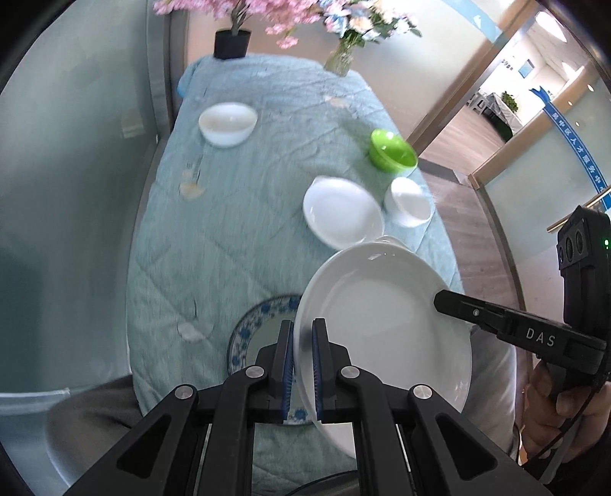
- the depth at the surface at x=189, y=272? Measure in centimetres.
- Close to 29.3 centimetres.
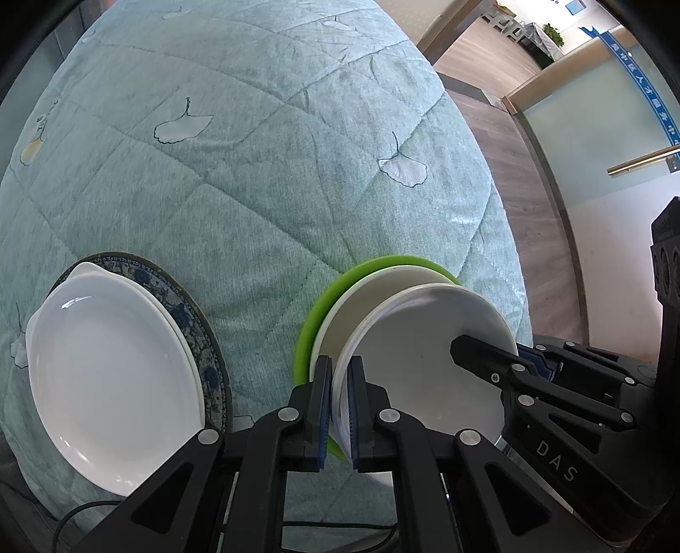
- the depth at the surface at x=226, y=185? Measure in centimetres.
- Close to 15.2 centimetres.
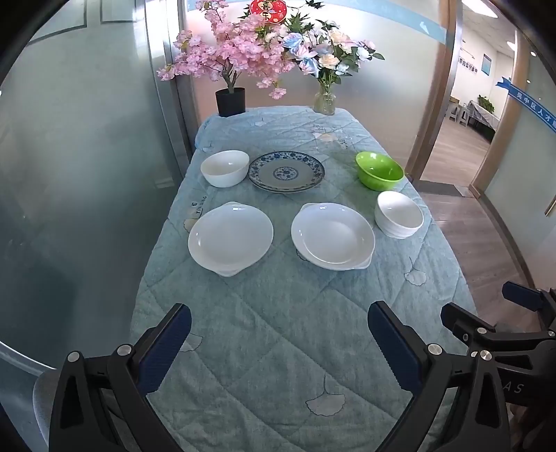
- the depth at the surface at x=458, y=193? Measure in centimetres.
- Close to 150.7 centimetres.
